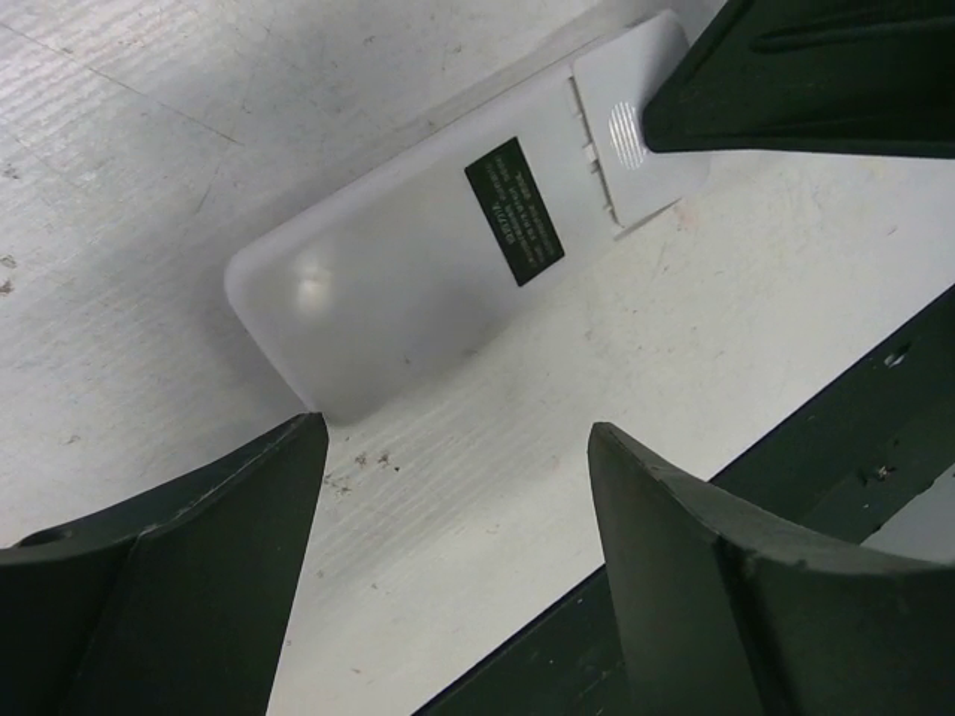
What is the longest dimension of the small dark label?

approx. 3.5 centimetres

